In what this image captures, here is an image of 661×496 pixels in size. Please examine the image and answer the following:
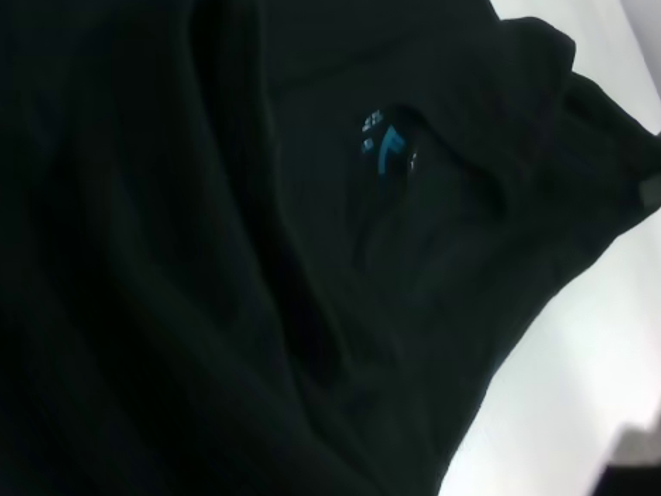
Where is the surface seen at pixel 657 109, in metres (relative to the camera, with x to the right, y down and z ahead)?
(0.311, -0.133, 0.850)

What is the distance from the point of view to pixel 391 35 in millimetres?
428

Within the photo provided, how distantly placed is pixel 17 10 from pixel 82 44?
0.022 metres

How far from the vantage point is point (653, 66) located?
2.847 feet

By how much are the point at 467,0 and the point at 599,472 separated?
10.93 inches

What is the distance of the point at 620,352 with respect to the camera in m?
0.563

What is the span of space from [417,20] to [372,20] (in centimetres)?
4.2

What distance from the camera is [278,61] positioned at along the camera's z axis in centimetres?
35.0

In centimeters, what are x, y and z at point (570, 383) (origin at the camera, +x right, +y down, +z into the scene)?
(13.2, 7.5, 48.7)

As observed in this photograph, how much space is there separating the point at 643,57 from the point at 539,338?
49.7 cm

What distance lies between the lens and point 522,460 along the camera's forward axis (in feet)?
1.359

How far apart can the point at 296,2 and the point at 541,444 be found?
24.5 centimetres

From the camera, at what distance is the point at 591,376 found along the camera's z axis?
515 millimetres

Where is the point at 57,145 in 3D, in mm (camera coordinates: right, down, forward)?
(-79, -30, 245)

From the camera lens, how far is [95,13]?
277 millimetres

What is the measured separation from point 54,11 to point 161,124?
1.87 inches

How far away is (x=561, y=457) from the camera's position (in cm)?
44.9

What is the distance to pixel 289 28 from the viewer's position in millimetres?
366
